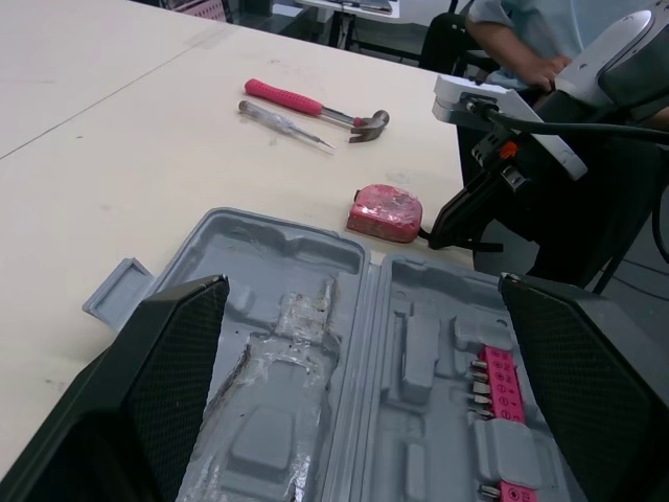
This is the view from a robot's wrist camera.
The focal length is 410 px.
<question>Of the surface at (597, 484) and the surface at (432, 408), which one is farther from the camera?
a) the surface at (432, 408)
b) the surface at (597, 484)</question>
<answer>a</answer>
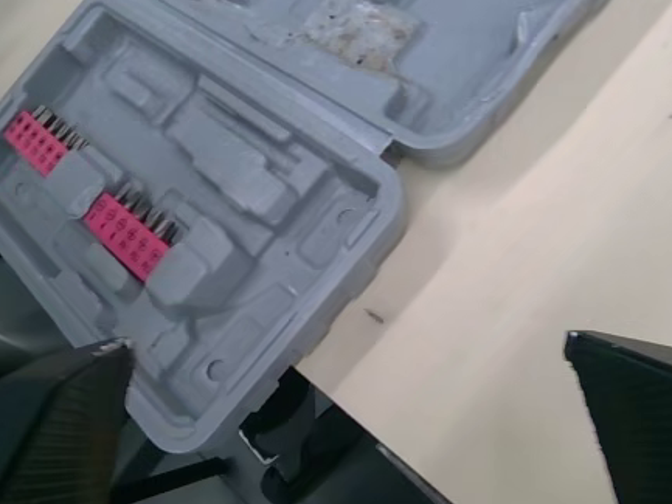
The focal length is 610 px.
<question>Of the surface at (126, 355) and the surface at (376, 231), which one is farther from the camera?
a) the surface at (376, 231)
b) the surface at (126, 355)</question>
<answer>a</answer>
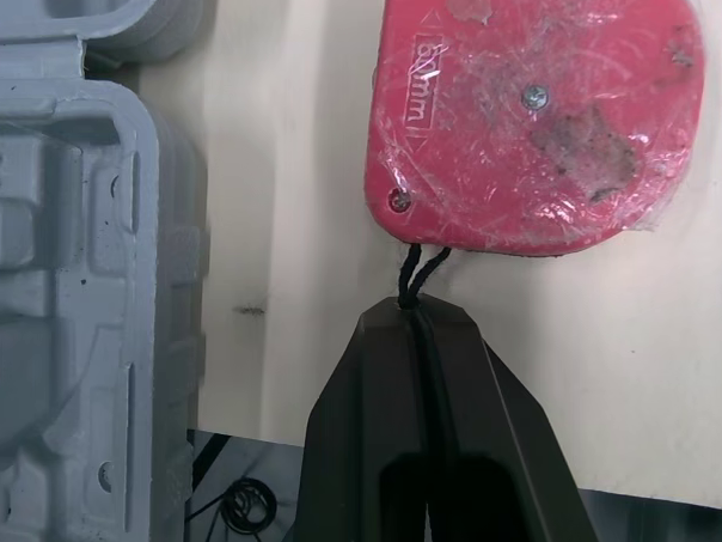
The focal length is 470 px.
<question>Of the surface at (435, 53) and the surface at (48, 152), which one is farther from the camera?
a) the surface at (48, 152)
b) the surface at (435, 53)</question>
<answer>a</answer>
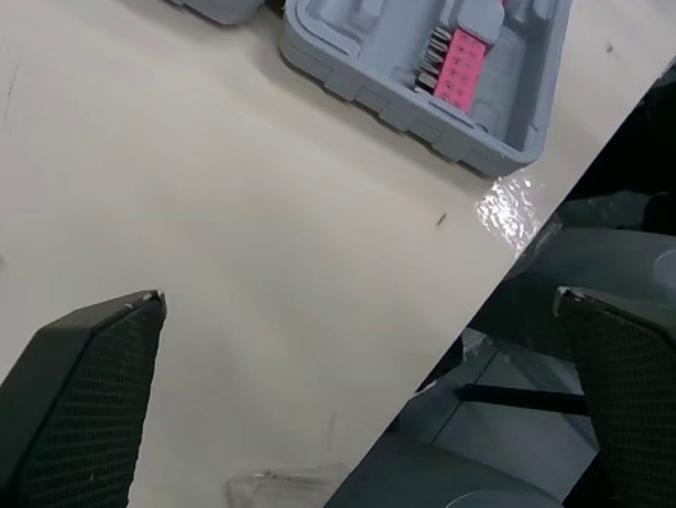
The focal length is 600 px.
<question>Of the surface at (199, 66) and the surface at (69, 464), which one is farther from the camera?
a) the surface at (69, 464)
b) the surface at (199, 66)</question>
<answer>b</answer>
